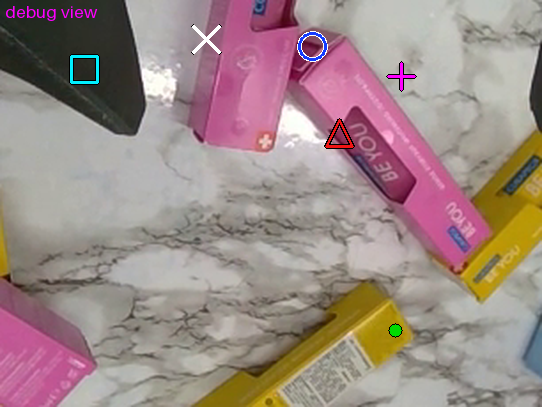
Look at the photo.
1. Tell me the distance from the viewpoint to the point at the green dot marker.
The depth of the point at the green dot marker is 41.3 cm.
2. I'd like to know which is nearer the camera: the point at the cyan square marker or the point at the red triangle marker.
Of the point at the red triangle marker and the point at the cyan square marker, the one nearer the lens is the point at the cyan square marker.
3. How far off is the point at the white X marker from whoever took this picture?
The camera is separated from the point at the white X marker by 34.5 cm.
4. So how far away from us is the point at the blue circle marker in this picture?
From the lens, the point at the blue circle marker is about 34.2 cm away.
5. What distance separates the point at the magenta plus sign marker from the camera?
The image puts the point at the magenta plus sign marker at a depth of 39.5 cm.
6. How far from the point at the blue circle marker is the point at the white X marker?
Measured in 3D, the distance from the point at the white X marker to the point at the blue circle marker is 5.2 cm.
